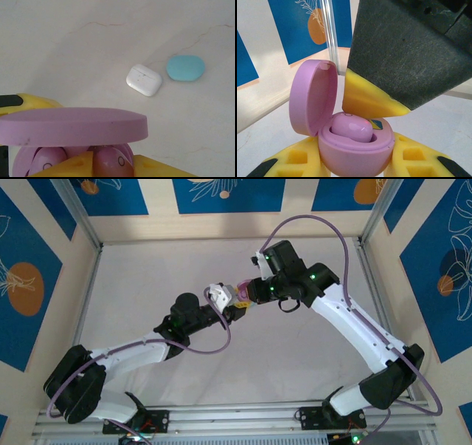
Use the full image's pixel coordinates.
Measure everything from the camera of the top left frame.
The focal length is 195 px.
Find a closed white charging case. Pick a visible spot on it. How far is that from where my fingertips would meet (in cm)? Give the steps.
Where the fingertips would meet: at (115, 164), depth ≈ 9.4 cm
Closed white charging case: at (143, 79), depth ≈ 33.6 cm
Forward = object depth - fingertip depth = 33.6 - 9.4 = 24.2 cm
Right of the fingertips ≈ 5.4 cm
Down from the fingertips ≈ -5.7 cm
Distance = sqrt(forward^2 + right^2 + down^2) = sqrt(24.2^2 + 5.4^2 + (-5.7)^2) = 25.4 cm
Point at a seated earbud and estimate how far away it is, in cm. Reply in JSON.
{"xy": [44, 159], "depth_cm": 8.4}
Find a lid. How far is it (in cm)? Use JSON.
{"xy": [71, 126], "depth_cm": 6.1}
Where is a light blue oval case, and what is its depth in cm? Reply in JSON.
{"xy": [185, 67], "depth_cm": 31.6}
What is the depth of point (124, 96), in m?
0.363
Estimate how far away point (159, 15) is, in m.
0.370
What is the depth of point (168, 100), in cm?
33.9
